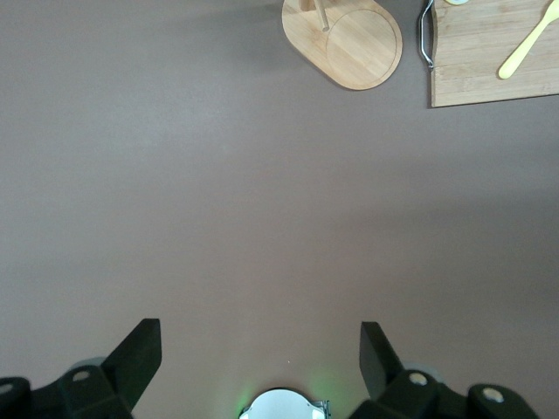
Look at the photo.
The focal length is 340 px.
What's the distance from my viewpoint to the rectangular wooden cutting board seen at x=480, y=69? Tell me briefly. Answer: Close to 566 millimetres.
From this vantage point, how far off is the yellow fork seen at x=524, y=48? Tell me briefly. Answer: 553 millimetres, roughly.
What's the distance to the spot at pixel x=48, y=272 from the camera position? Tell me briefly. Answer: 693 millimetres.
